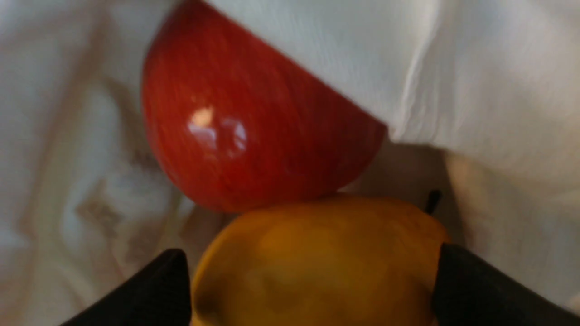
Operator: How far away from the viewer does the fruit at <317, 272> sit? (Unit: centimeters)
Robot: approximately 10.5 centimetres
Operator: does point <276, 280> sit further than 4.3 centimetres away from the lens
Robot: yes
Operator: How distant is the fruit at <317, 272> from point <152, 289>? (Unit: centimeters)
Robot: approximately 4.0 centimetres
Operator: Could you tell me how far apart point <272, 69> and point <276, 280> really are? (Unit: centimeters)
Robot: approximately 5.4 centimetres
Operator: 6 centimetres: is point <348, 265> farther than that from the camera?
Robot: yes
Operator: does point <253, 279> sit further than 14 centimetres away from the lens
Robot: no
Operator: What distance separates point <231, 82> from the camera? (Unit: centimeters)
Robot: approximately 10.8 centimetres
